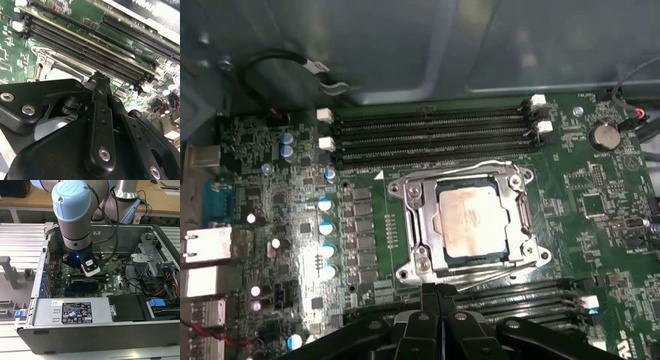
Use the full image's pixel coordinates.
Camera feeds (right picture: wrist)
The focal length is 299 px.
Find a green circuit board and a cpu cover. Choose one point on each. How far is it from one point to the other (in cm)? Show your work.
Green circuit board: at (600, 202), depth ≈ 21.1 cm
Cpu cover: at (417, 217), depth ≈ 19.2 cm
Difference in the image plane ≈ 13.1 cm
Depth difference = 21.1 − 19.2 = 1.9 cm
Total distance = √(difference in the image plane² + depth difference²) = √(13.1² + 1.9²) = 13.2 cm
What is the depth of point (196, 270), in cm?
15.1
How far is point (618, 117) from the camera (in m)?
0.230
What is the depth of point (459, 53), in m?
0.174
